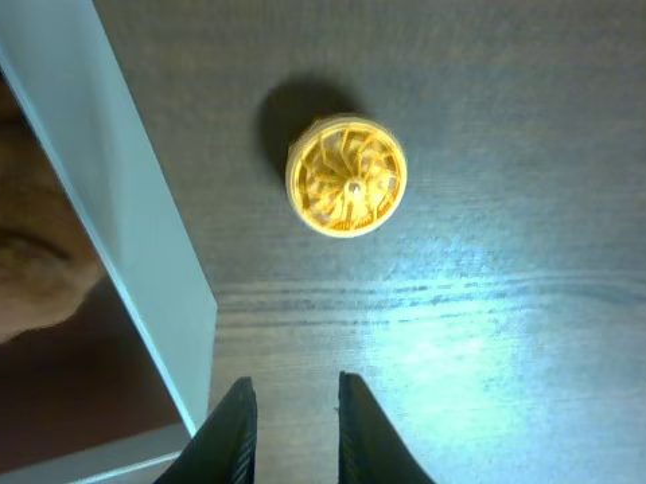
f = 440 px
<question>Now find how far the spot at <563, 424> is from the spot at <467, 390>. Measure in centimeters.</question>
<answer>8.2 cm.</answer>
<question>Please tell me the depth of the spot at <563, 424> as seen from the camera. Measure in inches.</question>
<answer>12.2 in.</answer>
